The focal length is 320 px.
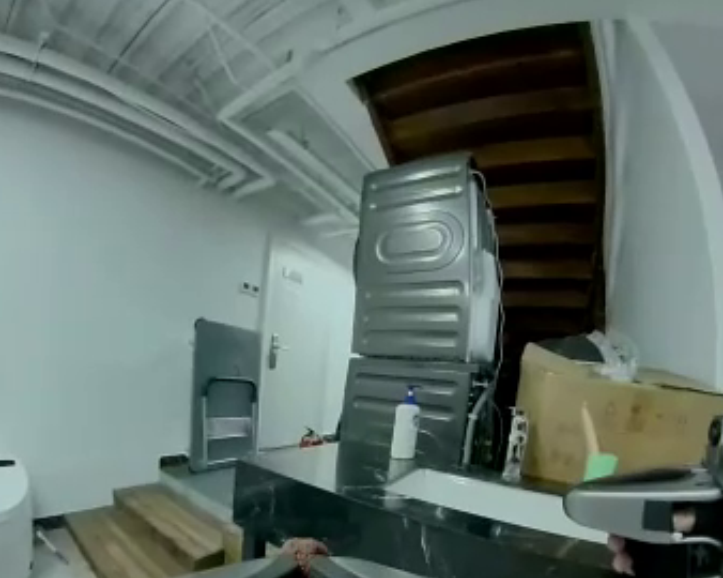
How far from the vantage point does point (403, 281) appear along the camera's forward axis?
1.330 metres

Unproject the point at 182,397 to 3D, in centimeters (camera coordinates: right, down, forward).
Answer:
(-128.4, 72.7, 200.5)

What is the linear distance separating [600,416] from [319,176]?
8.152ft

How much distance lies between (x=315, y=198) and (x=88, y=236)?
1.865 m

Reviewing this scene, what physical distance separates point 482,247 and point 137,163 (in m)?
2.181

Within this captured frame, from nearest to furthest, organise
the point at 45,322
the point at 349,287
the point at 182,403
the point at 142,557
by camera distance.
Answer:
1. the point at 142,557
2. the point at 45,322
3. the point at 182,403
4. the point at 349,287

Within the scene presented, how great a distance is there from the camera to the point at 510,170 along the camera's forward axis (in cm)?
199.6

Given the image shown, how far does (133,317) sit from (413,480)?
1.973 m

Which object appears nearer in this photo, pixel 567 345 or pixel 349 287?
pixel 567 345

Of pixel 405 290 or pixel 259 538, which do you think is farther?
pixel 405 290

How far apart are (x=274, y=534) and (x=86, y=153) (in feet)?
7.793

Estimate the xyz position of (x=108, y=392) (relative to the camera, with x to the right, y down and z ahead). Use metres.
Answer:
(-1.541, 0.545, 1.529)

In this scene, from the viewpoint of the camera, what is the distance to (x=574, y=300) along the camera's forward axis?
2347 millimetres

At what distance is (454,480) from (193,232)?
2.397 meters

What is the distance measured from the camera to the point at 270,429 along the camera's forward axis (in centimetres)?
276.1

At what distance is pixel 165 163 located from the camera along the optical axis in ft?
7.118

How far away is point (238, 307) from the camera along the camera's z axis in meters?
2.629

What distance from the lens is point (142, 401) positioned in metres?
1.723

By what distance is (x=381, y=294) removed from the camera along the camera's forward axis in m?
1.359

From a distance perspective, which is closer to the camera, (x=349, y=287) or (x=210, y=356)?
(x=210, y=356)

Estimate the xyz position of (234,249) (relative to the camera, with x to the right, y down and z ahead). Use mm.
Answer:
(-1048, -371, 2669)

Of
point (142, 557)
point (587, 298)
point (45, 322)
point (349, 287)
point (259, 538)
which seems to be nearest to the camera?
point (259, 538)

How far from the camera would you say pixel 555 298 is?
2419 mm
